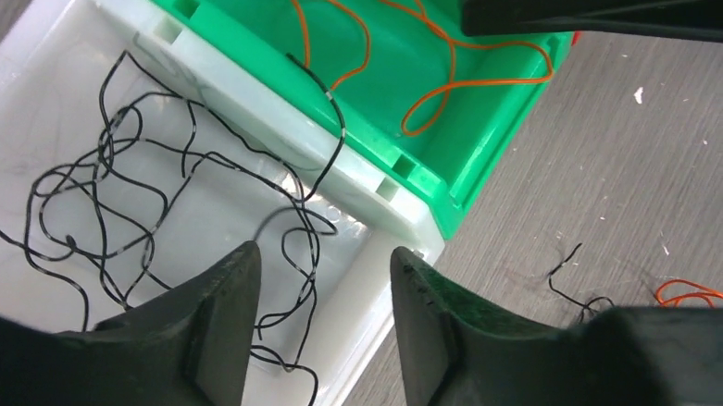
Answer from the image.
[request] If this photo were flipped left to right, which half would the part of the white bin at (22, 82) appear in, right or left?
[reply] Right
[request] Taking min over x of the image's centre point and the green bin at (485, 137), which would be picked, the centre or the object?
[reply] The centre
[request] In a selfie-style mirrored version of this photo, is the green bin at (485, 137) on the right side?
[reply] No
